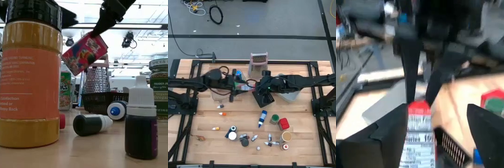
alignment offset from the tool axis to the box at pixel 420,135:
0.014 m to the left, then 0.035 m down
